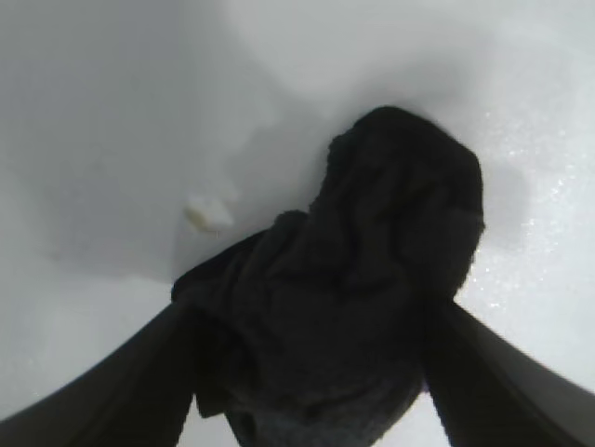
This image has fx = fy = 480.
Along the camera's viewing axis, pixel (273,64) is 13.9 centimeters out.
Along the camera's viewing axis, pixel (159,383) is 9.4 centimeters out.
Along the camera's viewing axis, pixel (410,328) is 11.7 centimeters out.
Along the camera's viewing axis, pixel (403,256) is 12.0 centimeters out.
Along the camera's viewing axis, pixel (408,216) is 12.4 centimeters out.
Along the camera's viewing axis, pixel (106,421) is 7.0 centimeters out.
